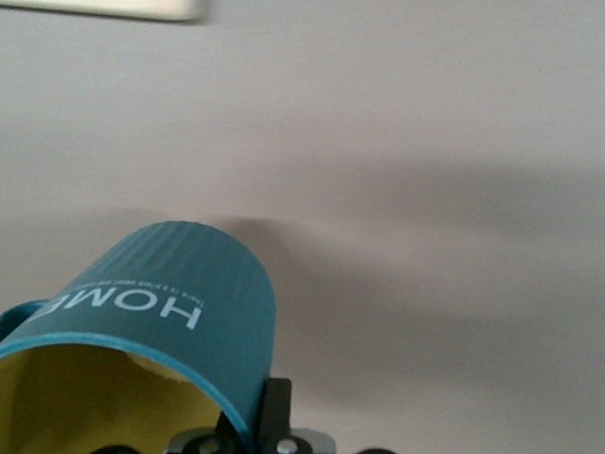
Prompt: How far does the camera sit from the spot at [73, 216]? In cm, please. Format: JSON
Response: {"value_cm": 26.2}

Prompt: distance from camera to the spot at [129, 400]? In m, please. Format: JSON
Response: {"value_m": 0.204}

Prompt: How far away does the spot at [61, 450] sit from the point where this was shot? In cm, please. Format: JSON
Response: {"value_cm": 16.9}

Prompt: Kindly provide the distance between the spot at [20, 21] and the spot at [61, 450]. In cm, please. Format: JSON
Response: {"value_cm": 19.3}

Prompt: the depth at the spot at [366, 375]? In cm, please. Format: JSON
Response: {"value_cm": 27.7}

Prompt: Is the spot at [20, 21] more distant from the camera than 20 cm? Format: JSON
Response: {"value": true}

